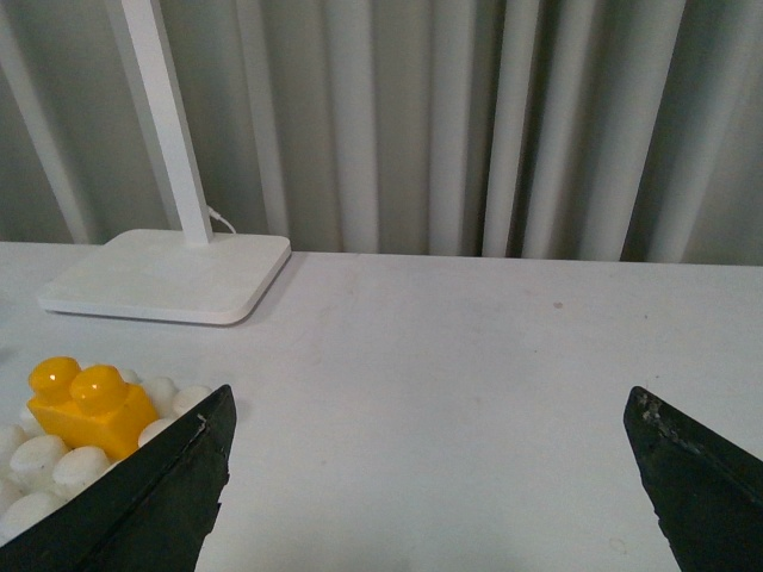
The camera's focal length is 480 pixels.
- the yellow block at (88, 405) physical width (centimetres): 6.7
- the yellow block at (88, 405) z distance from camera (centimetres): 24.9
